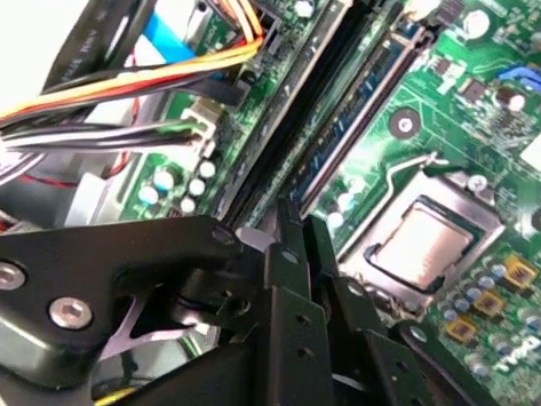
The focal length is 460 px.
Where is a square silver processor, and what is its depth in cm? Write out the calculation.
Position in the image: (407, 252)
Edges: (376, 288), (466, 190)
Size in pixels = √((466 − 376)² + (288 − 190)²) = 133 px
True size ≈ 5.6 cm
Distance from the camera = focal length × true size ÷ size in pixels = 460 × 5.6 ÷ 133 = 19.4 cm
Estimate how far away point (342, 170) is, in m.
0.18
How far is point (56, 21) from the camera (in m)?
0.17
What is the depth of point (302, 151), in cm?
17.5
